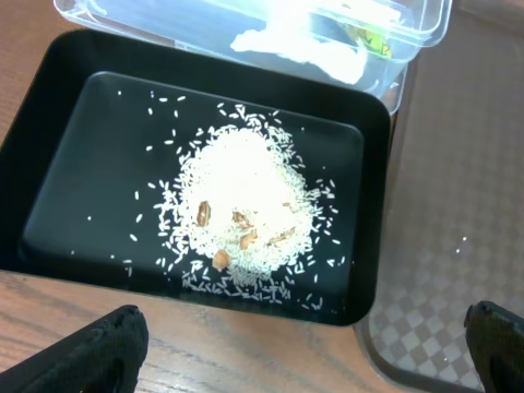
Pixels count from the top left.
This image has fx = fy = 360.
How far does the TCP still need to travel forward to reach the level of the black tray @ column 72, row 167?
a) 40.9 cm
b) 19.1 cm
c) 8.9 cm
b
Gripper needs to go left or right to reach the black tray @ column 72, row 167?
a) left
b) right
a
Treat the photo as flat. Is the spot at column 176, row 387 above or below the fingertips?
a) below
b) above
a
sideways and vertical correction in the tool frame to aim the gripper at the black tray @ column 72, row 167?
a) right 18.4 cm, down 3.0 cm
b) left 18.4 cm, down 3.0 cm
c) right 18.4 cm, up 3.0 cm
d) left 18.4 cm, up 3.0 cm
b
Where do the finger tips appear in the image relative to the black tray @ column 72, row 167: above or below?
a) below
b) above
a
